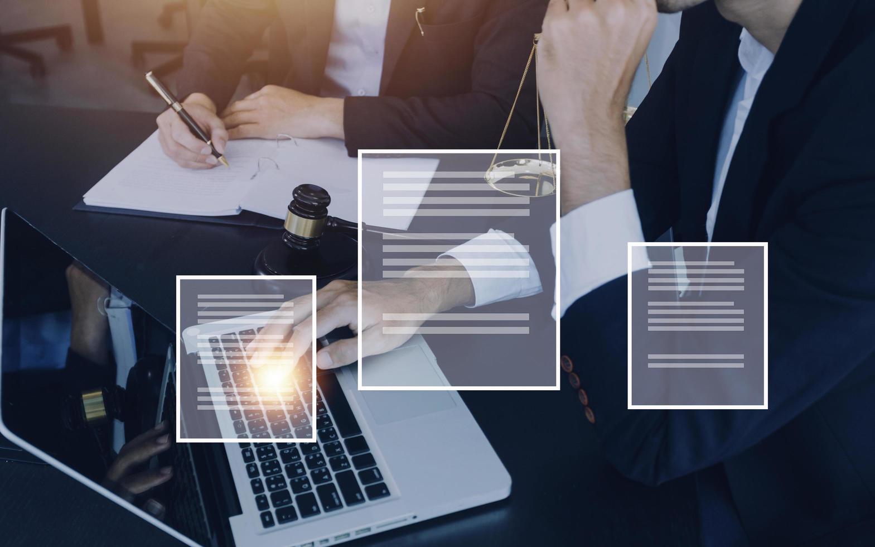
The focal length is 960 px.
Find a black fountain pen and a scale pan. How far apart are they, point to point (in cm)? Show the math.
Black fountain pen: at (183, 114), depth ~ 105.6 cm
Scale pan: at (523, 177), depth ~ 101.2 cm
Gap in the image plane ~ 37.6 cm
Depth gap = 105.6 - 101.2 = 4.4 cm
Straight-line distance = sqrt(gap in the image plane**2 + depth gap**2) = sqrt(37.6**2 + 4.4**2) = 37.9 cm
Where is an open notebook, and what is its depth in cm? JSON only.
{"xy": [250, 181], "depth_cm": 104.9}
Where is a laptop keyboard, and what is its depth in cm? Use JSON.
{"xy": [296, 463], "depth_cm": 73.0}
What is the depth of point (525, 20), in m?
1.171
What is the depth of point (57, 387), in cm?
68.9
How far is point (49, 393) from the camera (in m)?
0.681
